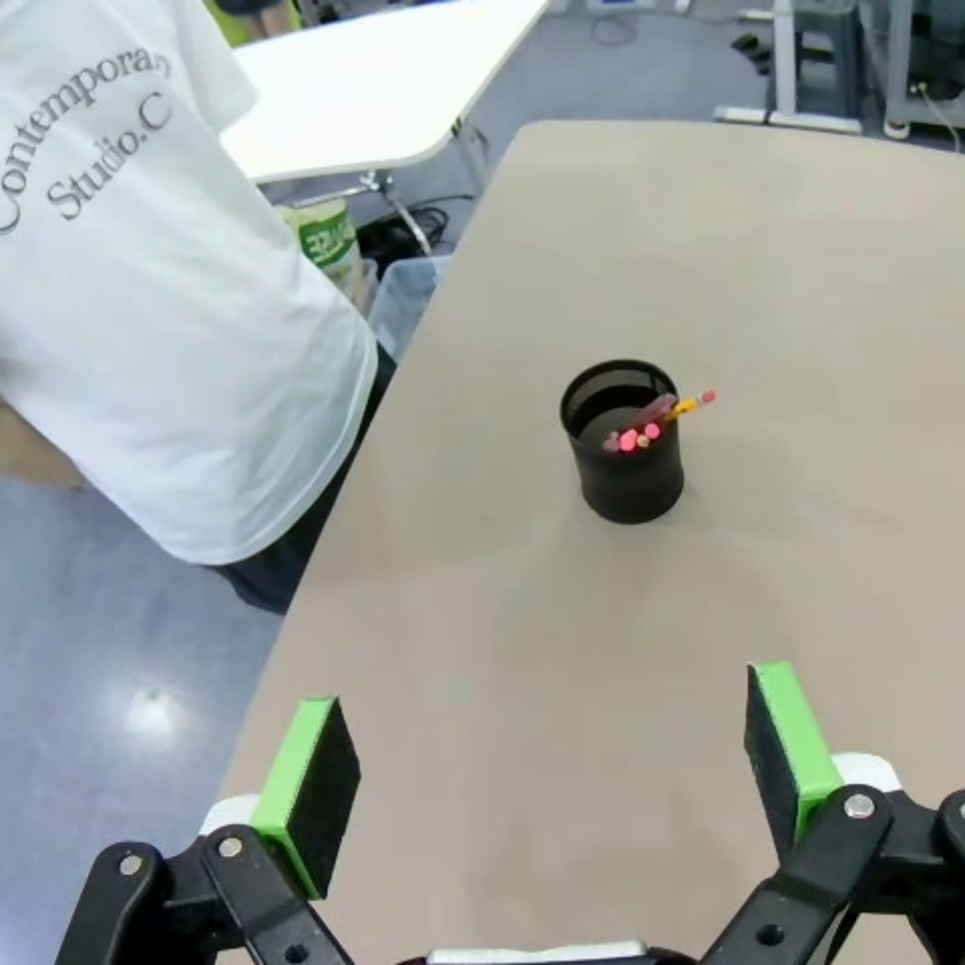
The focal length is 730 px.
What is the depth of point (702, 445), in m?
0.586
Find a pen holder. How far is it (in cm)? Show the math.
Pixel: (630, 487)
Edge pixels: (615, 360), (628, 522)
Size in pixels = sqrt((628 - 615)**2 + (522 - 360)**2) = 163 px
Physical size ~ 12.3 cm
Distance from the camera = focal length * physical size / size in pixels = 730 * 12.3 / 163 = 55.1 cm
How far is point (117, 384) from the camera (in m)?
0.571
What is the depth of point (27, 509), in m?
2.124
